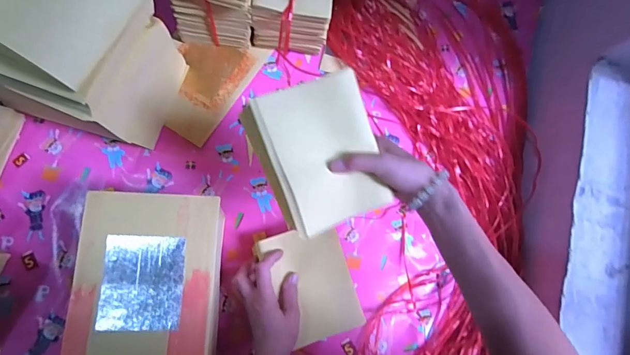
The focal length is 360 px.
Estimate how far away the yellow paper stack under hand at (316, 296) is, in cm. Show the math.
Edges: (291, 230), (329, 337)
Actual size ≈ 16.2 cm
Size in pixels = √((329 - 291)² + (337 - 230)²) = 114 px
Distance = focal length · actual size / size in pixels = 360 · 16.2 / 114 = 51.2 cm
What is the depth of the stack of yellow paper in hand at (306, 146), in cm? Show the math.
Edges: (292, 86), (336, 225)
Actual size ≈ 15.8 cm
Size in pixels = √((336 - 292)² + (225 - 86)²) = 146 px
Distance = focal length · actual size / size in pixels = 360 · 15.8 / 146 = 39.0 cm
